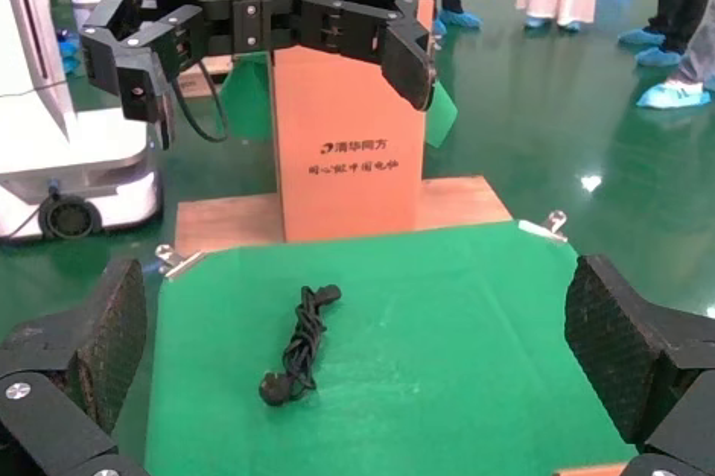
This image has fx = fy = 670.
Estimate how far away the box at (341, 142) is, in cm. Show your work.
Physical size: about 41.8 cm
Opposite edges: (276, 145), (423, 139)
Size in the image = sqrt((423 - 276)^2 + (145 - 139)^2) = 147 px
Depth = focal length * physical size / size in the image = 670 * 41.8 / 147 = 190.5 cm
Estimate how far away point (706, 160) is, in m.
2.73
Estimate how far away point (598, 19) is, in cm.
434.3
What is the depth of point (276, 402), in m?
0.74
